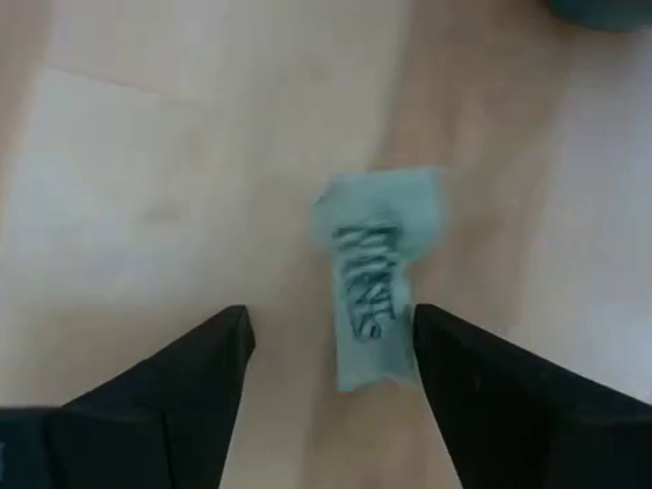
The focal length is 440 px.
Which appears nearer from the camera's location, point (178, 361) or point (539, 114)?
point (178, 361)

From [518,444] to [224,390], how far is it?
0.167 feet

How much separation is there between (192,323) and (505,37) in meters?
0.103

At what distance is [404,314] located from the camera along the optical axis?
0.348ft

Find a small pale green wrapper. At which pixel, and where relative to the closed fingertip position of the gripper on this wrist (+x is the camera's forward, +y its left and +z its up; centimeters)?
(376, 277), offset (-0.6, -1.0, 1.2)

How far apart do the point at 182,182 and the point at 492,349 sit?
2.93 inches

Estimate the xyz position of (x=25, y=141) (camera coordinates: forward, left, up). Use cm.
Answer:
(9.7, 7.0, 2.4)

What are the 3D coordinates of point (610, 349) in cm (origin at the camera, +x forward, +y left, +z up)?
(11.4, -7.0, -2.6)

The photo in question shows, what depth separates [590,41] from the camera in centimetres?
11.4

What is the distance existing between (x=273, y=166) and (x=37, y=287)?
6.2 cm

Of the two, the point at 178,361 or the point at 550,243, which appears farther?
the point at 550,243

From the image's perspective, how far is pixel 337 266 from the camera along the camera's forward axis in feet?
0.342

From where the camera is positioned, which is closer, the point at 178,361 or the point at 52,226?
the point at 178,361

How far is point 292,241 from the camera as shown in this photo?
104 mm

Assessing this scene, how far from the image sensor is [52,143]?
0.097 metres

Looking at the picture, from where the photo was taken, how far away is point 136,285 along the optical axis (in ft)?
0.326

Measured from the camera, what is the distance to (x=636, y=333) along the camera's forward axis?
0.115 metres

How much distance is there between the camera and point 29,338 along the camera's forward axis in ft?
0.315
